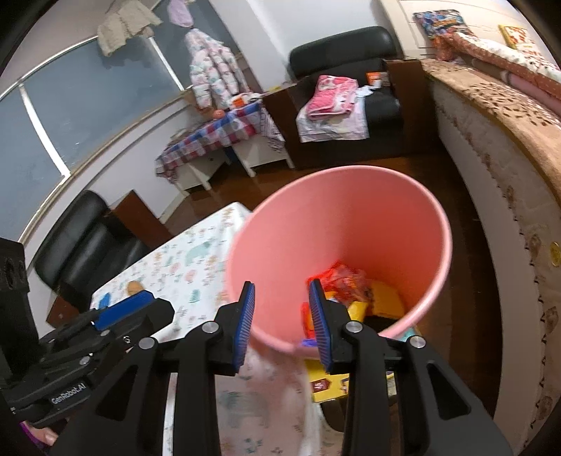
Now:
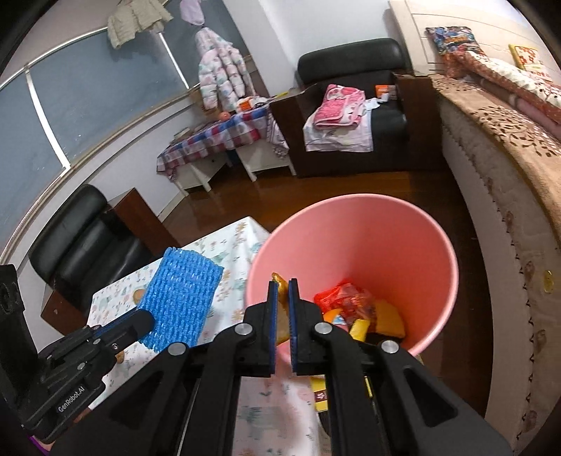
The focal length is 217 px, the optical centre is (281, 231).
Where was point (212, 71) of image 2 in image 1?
[204, 70]
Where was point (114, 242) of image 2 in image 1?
[116, 246]
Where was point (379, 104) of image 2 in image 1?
[371, 91]
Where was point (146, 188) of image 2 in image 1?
[146, 190]
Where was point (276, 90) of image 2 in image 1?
[269, 85]
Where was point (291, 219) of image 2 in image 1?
[273, 196]
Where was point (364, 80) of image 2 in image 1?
[355, 68]
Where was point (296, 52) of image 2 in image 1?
[286, 47]
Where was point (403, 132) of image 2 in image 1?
[397, 116]
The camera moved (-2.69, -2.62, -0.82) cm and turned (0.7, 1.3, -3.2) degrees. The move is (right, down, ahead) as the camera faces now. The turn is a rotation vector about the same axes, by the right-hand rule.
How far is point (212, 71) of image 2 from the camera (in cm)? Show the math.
In image 1: (204, 70)
Lens distortion: too large to triangulate
Estimated depth ~ 121.2 cm
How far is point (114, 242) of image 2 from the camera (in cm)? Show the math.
In image 1: (116, 246)
Lens distortion: too large to triangulate
Estimated depth ~ 110.6 cm
